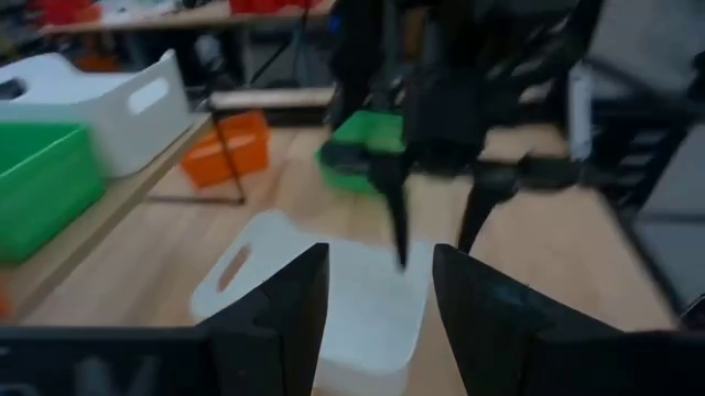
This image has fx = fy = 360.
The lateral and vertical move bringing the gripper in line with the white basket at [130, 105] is two hundred fifteen millimetres left and twenty-eight millimetres up.
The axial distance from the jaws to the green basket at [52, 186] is one hundred sixty-six millimetres.
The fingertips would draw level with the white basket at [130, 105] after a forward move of two hundred thirty-five millimetres.
